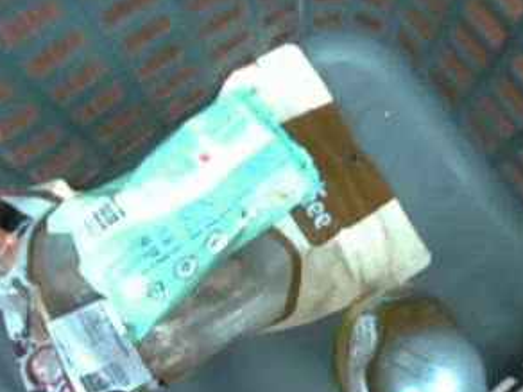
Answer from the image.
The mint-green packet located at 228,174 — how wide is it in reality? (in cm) 6.4 centimeters
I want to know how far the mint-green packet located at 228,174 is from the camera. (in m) 0.289 meters
